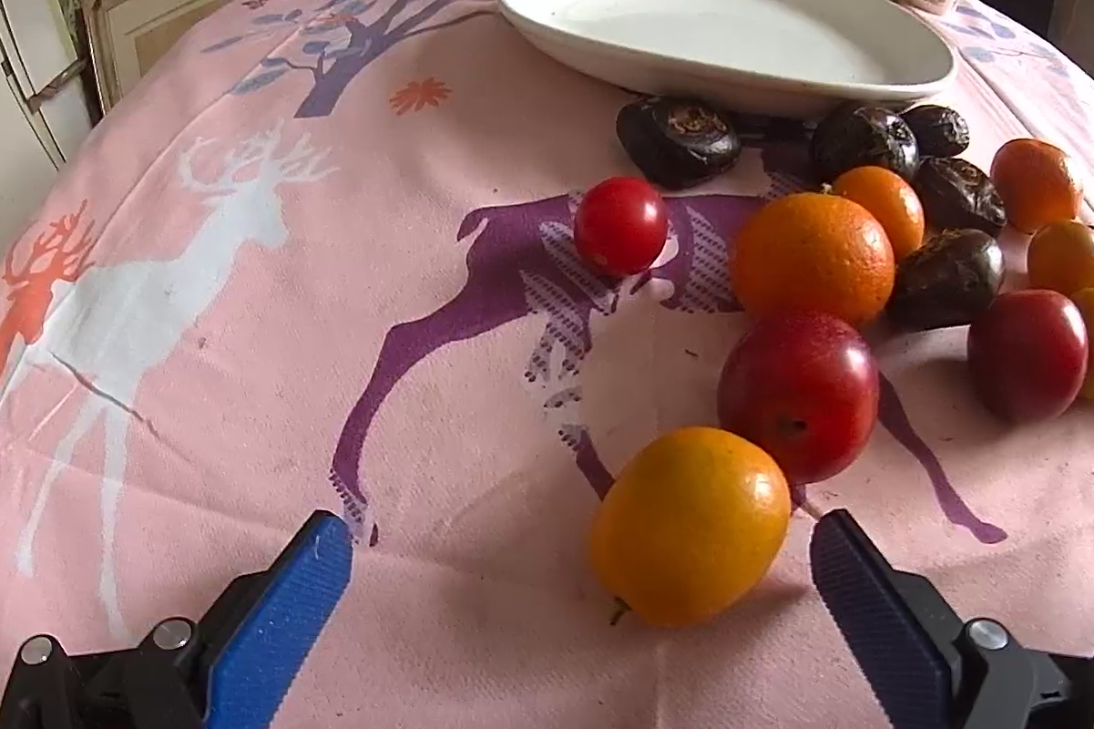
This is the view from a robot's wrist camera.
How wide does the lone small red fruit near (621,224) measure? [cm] Looks like 2.9 centimeters.
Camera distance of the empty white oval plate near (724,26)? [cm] Close to 29.0 centimeters.
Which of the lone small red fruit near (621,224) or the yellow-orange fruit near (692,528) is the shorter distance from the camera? That's the yellow-orange fruit.
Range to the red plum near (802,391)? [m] About 0.109 meters.
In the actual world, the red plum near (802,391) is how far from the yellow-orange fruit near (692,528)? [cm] My estimate is 3.8 centimeters.
